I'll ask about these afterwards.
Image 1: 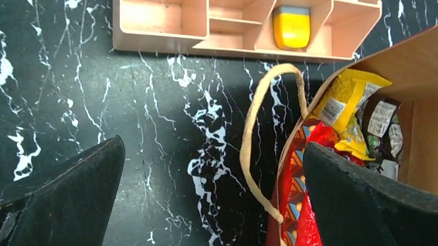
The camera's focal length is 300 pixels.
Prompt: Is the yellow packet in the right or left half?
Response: right

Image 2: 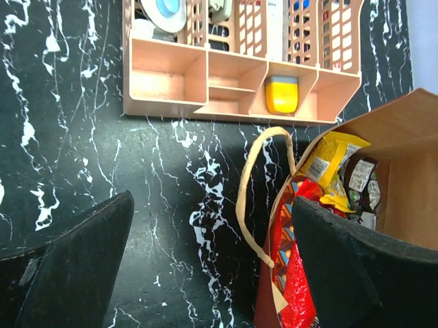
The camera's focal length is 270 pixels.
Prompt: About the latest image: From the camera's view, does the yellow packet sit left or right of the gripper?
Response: right

